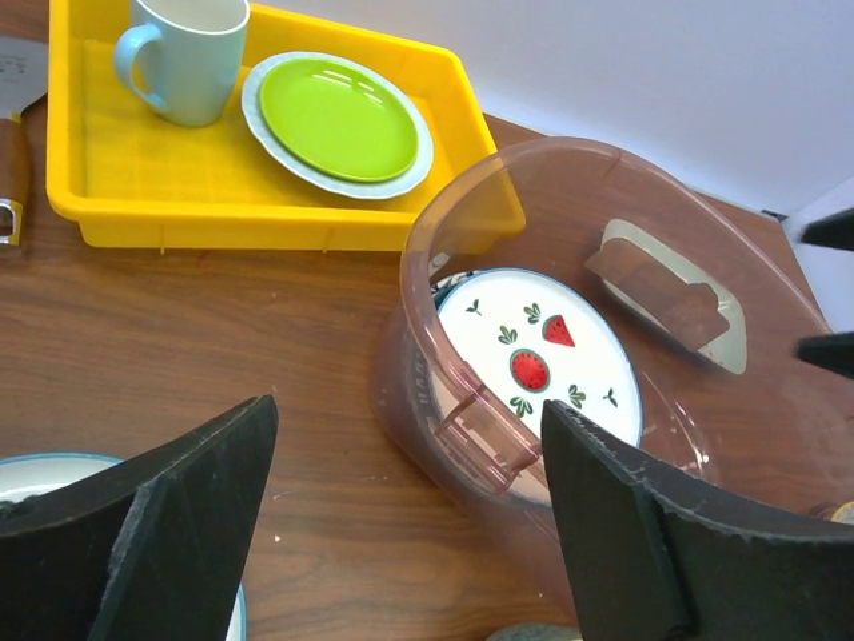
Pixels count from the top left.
[request] Holding the pale mug still, which way must the gripper be shifted, right or left as the camera sees it, to end up at the pale mug?
[reply] left
[request] Which sideways error, left or right from the camera's view, does the pale mug have when the gripper is the reference?
[reply] left
